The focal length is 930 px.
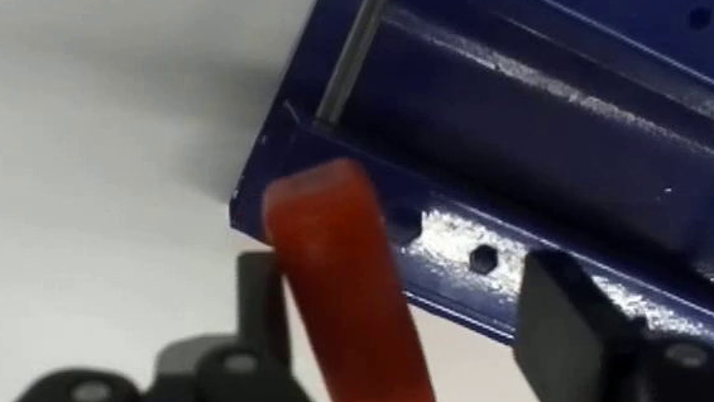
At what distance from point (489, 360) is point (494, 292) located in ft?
0.235

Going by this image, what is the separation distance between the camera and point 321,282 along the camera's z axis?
0.535 ft

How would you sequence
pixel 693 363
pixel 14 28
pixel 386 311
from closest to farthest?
1. pixel 693 363
2. pixel 386 311
3. pixel 14 28

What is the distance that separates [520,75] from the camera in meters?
0.293

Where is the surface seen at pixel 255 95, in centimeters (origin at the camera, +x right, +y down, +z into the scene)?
(-3.3, -3.3, 29.9)

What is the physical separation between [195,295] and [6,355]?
68mm

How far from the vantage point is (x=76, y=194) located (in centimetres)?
29.9

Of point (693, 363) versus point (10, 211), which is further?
point (10, 211)

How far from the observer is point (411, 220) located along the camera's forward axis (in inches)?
9.76

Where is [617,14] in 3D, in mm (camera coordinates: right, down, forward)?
(64, -46, 245)

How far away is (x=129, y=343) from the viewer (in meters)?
0.303

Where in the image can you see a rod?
(364,34)

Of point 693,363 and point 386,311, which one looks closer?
point 693,363

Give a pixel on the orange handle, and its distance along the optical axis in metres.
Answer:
(357,325), 0.163 metres

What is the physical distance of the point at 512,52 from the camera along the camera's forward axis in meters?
0.292

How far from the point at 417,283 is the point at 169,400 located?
0.466 ft

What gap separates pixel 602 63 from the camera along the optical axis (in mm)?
292

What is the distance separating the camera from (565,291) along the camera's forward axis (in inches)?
5.97

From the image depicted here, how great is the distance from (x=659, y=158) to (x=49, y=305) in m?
0.201
